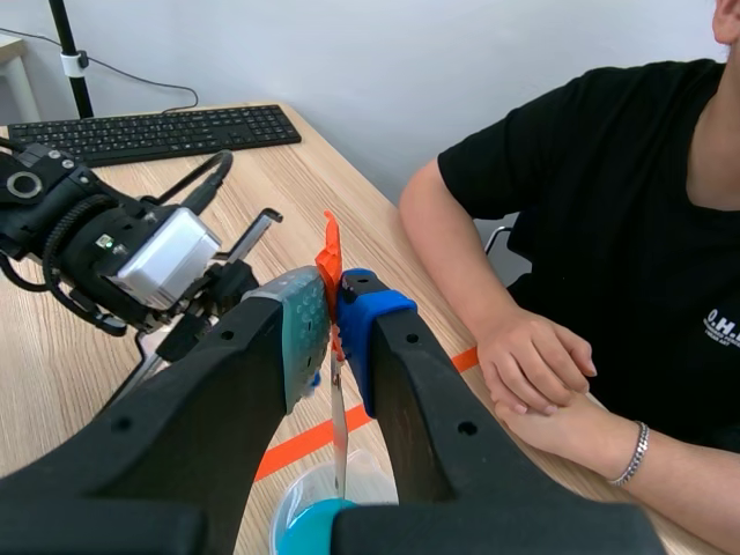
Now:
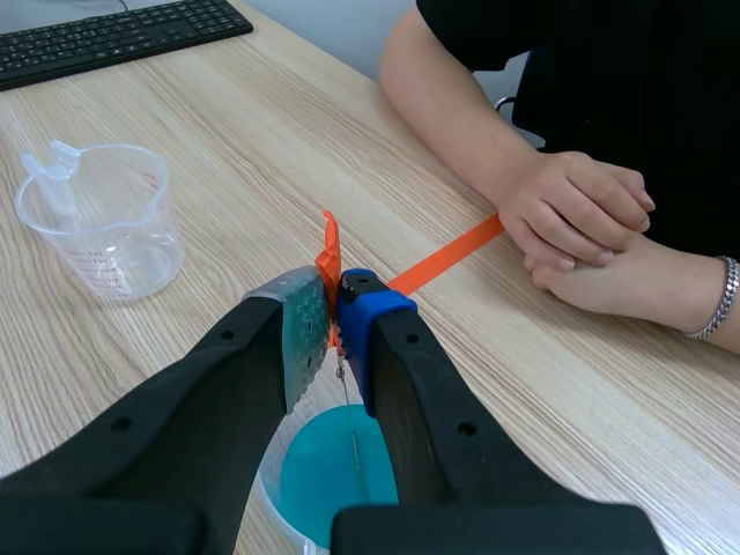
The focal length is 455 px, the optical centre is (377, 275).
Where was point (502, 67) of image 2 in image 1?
[499, 218]
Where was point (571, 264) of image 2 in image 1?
[524, 409]
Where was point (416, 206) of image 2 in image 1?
hidden
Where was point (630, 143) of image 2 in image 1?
[593, 303]
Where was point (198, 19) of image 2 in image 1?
[257, 125]
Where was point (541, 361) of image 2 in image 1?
hidden
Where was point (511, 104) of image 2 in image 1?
[507, 233]
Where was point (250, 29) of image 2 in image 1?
[299, 140]
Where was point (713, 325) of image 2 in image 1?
[626, 477]
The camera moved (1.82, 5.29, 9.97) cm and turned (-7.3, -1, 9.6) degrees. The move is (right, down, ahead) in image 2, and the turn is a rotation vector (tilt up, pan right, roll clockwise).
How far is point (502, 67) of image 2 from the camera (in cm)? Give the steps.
Same point in image 1: (499, 218)
Lens distortion: small
Corrected for the turn = (499, 218) rotated by (7.3, 1, -9.6) degrees = (494, 137)
Disparity in y = 137 - 67 = 70 px
Pixels from centre = 137 - 275 = -138 px
Depth = (focal length * move down - pixels from centre * move ahead) / disparity = (455 * 5.29 - (-138) * 9.97) / 70 = (2406.95 - (-1375.86)) / 70 = 3782.81 / 70 = 54.0 cm
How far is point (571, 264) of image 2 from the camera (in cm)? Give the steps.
Same point in image 1: (524, 409)
Lens distortion: small
Corrected for the turn = (524, 409) rotated by (7.3, 1, -9.6) degrees = (544, 323)
Disparity in y = 323 - 264 = 59 px
Pixels from centre = 323 - 275 = 48 px
Depth = (focal length * move down - pixels from centre * move ahead) / disparity = (455 * 5.29 - 48 * 9.97) / 59 = (2406.95 - 478.56) / 59 = 1928.39 / 59 = 32.7 cm
